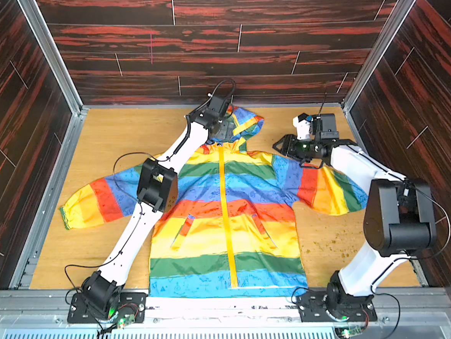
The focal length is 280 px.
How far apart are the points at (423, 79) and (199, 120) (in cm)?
67.5
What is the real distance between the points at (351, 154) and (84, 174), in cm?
86.4
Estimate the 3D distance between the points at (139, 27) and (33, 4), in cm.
33.4
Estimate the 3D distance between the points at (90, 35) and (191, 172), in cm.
59.8
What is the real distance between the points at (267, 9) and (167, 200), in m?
0.673
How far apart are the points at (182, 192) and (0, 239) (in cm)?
53.4
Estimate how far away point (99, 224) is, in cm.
89.2
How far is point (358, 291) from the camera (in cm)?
62.2
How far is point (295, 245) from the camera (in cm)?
84.7
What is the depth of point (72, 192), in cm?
96.5
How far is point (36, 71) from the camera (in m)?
0.977
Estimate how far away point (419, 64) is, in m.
0.850
